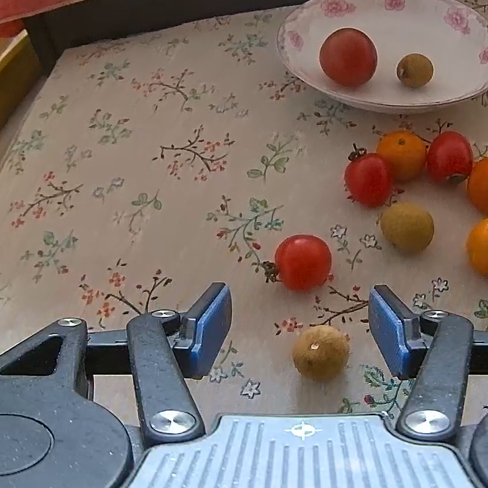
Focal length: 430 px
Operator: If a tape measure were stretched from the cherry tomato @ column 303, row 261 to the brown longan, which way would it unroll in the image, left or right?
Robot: right
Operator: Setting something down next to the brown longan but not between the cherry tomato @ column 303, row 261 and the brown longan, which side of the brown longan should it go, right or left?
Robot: right
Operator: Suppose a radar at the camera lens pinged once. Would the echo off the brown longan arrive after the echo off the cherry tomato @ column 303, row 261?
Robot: yes
